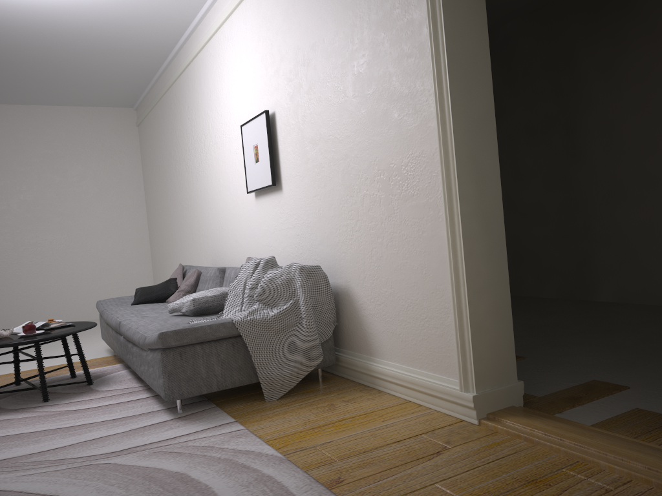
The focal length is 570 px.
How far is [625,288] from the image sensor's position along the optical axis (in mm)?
5675

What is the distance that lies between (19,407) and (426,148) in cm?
307

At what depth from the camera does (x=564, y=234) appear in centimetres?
625

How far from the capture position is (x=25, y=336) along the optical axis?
390 centimetres

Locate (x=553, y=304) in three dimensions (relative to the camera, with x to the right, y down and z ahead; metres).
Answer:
(2.10, 0.59, 6.02)

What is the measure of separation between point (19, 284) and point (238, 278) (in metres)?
5.91

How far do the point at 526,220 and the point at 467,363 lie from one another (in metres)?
4.38

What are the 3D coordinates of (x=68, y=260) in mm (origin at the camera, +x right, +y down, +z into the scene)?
(-4230, 177, 8479)

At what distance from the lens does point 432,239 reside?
282 cm

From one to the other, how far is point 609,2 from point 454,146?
4030 millimetres

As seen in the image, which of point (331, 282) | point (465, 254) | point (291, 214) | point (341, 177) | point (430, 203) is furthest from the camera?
point (291, 214)

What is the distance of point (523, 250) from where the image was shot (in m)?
6.79

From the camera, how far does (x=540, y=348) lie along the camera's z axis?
4.09 m

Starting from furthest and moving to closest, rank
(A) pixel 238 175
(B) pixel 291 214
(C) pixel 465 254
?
(A) pixel 238 175, (B) pixel 291 214, (C) pixel 465 254

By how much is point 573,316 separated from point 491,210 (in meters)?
2.98

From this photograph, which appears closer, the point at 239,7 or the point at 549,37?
the point at 239,7

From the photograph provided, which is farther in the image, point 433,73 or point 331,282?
point 331,282

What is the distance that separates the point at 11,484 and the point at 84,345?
4.02 m

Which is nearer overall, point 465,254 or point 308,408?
point 465,254

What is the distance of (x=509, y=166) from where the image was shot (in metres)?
6.85

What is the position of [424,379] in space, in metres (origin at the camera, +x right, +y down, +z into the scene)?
(0.36, 0.67, 2.94)

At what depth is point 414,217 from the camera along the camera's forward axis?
116 inches

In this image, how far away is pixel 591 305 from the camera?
5.71 m
